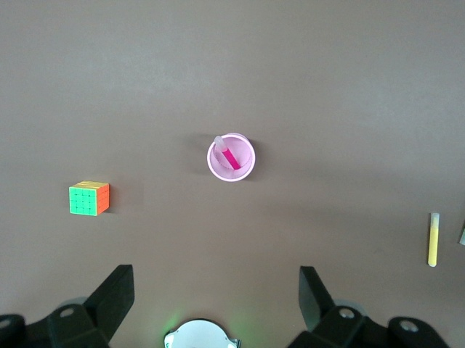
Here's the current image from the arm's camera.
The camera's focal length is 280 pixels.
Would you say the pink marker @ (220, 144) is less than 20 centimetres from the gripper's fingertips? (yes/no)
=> no
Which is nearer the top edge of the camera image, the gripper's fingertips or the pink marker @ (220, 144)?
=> the pink marker @ (220, 144)
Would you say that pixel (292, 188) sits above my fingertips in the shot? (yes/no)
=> yes
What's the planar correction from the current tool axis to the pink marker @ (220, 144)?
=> left: 1.7 centimetres / up: 9.1 centimetres
